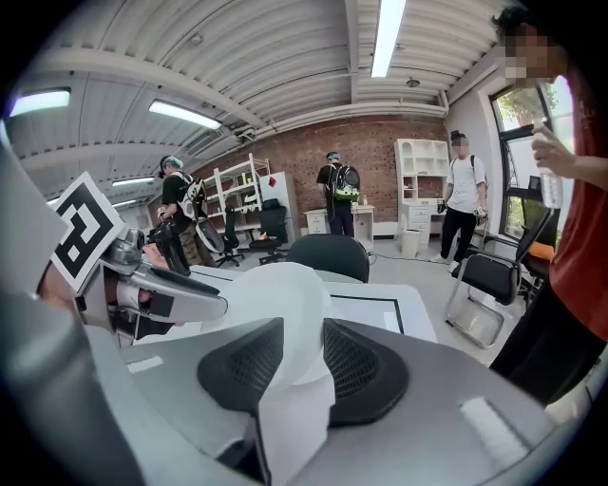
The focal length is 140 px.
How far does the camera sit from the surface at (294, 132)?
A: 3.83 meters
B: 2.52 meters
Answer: B
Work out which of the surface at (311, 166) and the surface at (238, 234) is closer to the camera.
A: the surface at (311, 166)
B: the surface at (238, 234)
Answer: A
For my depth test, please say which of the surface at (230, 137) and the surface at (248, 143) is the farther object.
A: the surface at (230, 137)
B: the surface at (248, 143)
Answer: B
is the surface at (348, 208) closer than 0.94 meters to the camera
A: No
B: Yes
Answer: A
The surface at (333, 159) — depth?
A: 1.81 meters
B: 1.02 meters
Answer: A
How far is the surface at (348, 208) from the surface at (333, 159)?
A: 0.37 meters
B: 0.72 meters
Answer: B
